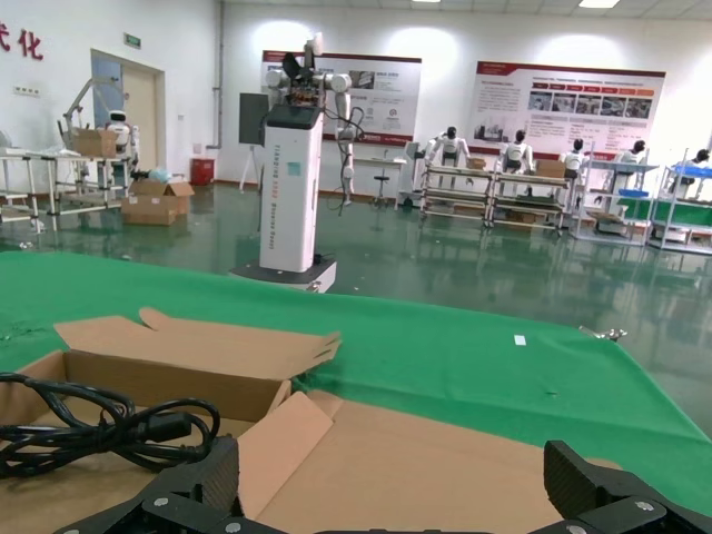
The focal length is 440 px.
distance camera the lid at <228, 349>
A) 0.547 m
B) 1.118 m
A
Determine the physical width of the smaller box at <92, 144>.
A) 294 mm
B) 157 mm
A
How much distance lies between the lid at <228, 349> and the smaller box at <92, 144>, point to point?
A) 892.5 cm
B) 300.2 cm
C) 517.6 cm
C
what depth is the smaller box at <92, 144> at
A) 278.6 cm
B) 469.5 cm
B
